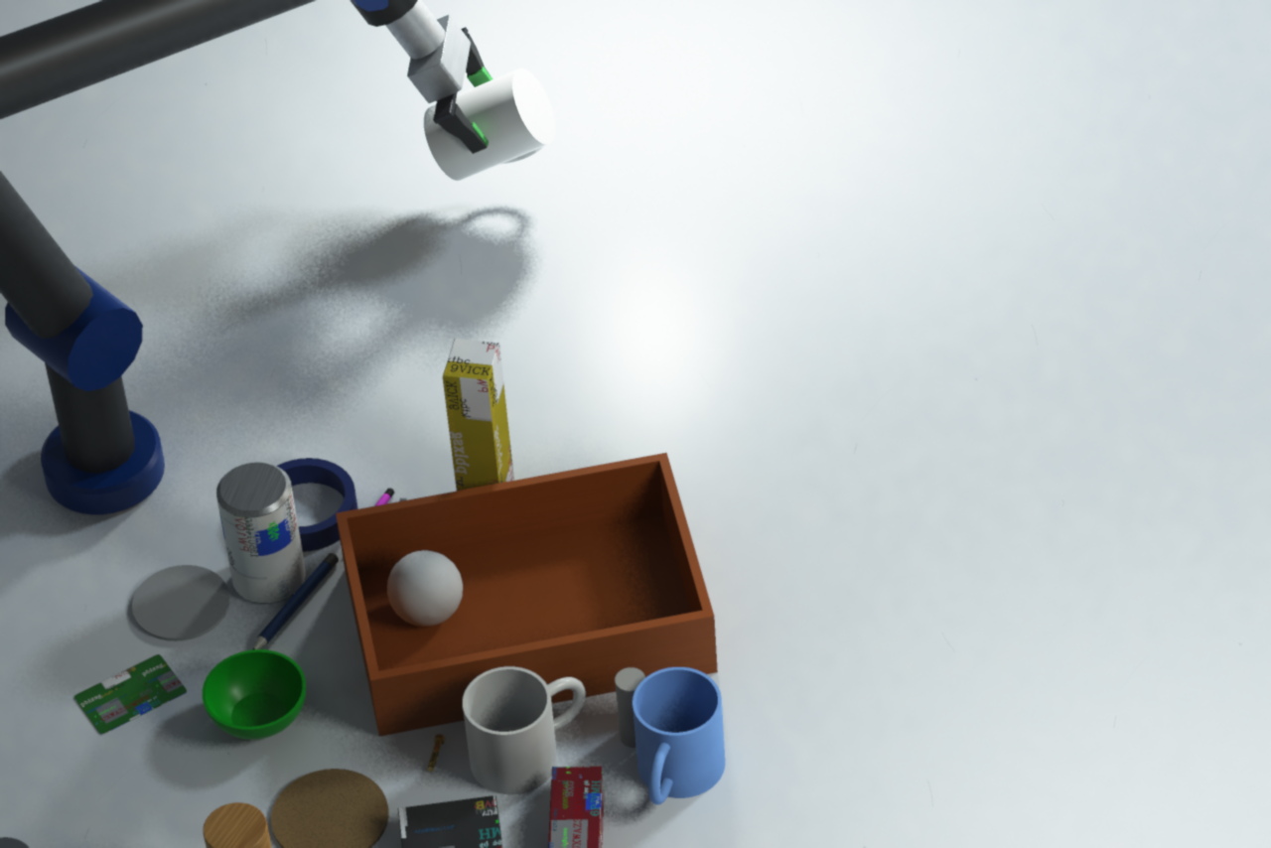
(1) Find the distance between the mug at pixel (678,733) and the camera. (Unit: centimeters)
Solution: The depth is 339 cm.
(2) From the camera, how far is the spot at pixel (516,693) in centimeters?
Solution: I'd estimate 348 cm.
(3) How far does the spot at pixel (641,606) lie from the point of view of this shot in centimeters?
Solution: 360 cm from the camera.
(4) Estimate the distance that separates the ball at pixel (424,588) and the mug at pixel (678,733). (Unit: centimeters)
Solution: Somewhere around 29 cm.
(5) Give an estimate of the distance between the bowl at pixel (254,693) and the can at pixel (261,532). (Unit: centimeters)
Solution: They're about 14 cm apart.
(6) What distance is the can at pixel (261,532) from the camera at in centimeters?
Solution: Looks like 356 cm.
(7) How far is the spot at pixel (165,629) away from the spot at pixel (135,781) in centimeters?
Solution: About 17 cm apart.
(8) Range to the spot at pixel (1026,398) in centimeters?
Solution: The spot at pixel (1026,398) sits about 376 cm away.
